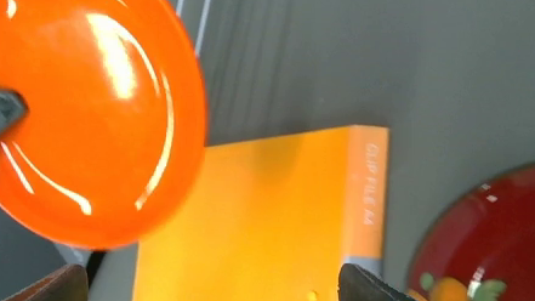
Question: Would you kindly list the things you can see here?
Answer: Orange plate-like disc, orange clip file, dark red round item, dark gripper parts, grey surface

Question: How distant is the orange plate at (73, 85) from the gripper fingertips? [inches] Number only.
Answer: 5.6

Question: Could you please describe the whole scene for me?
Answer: A shiny orange, plate-like round object is at the upper left, partly covering an orange box-like item labelled "CLIP FILE A4" on a grey surface. At the lower right is part of a dark red round item decorated with orange and green shapes. Dark gripper parts show along the bottom edge.

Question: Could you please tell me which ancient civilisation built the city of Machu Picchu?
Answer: Machu Picchu was built by the Inca civilisation in the 15th century, so it is not strictly ancient.

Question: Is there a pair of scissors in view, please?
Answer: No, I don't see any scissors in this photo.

